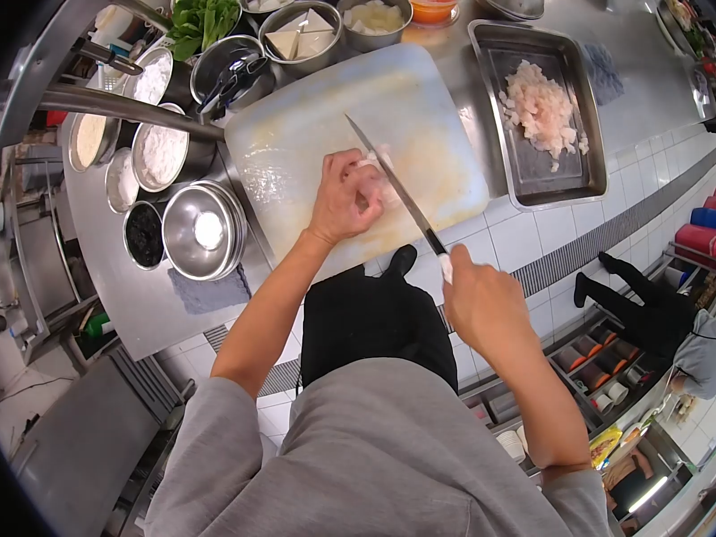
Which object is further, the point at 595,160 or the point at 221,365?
the point at 595,160

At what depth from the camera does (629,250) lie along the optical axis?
1.22 meters

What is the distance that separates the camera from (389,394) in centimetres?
32.4

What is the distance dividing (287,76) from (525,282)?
1.61 m

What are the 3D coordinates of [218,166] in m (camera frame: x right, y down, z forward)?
(-0.278, -0.197, 0.465)

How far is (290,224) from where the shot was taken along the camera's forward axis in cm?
45.8

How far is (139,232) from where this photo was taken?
41.6 cm

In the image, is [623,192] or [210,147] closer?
[210,147]

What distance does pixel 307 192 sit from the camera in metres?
0.44

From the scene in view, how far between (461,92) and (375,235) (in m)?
0.33

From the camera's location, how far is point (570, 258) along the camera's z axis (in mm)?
1318

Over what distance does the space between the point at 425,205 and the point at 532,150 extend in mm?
262

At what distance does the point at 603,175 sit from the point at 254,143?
714 mm

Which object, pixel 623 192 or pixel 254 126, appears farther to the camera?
pixel 623 192

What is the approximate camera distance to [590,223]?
1218 mm

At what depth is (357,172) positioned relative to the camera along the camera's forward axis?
0.32 metres

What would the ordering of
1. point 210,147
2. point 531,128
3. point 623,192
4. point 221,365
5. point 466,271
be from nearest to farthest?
point 466,271, point 221,365, point 531,128, point 210,147, point 623,192

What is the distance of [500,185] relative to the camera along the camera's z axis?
46.1cm

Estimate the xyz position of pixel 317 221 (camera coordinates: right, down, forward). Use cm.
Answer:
(-5.9, -6.9, 39.6)

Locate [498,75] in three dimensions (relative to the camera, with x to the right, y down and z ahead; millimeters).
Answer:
(265, -376, 383)

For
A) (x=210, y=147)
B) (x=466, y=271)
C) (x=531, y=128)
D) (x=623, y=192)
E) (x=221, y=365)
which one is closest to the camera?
(x=466, y=271)

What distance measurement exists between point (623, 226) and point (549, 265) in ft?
2.36

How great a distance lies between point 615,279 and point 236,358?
2110 millimetres
